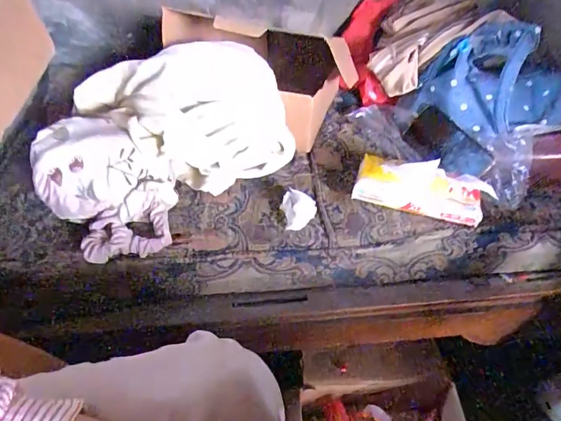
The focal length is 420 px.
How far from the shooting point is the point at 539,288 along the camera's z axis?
579mm

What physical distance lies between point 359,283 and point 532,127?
391mm

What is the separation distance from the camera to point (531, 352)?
0.591m

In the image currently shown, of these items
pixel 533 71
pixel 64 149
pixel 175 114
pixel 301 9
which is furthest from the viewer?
pixel 301 9

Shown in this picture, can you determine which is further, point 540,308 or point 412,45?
point 412,45

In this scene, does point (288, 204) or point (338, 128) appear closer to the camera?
point (288, 204)

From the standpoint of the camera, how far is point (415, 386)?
61.9cm

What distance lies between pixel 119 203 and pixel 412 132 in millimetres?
523

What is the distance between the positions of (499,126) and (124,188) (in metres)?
0.591

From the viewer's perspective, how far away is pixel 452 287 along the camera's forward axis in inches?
22.47

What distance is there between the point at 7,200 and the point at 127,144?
0.167 m

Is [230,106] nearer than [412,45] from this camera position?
Yes

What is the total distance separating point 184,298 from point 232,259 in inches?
3.13

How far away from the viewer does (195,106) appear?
0.562 m

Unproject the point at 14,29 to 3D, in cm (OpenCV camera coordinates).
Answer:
(-36.6, -24.9, 59.0)

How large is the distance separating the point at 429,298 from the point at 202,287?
0.308 meters

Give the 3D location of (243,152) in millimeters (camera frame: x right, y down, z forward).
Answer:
(-51, -79, 571)

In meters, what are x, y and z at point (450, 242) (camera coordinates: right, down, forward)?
(0.232, 0.044, 0.564)

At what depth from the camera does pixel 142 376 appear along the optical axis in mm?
342

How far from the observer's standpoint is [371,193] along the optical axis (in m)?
0.594

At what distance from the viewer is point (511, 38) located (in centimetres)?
66.5

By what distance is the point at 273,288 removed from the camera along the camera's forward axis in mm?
547

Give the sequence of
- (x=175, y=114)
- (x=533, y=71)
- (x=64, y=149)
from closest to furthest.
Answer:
(x=64, y=149) < (x=175, y=114) < (x=533, y=71)
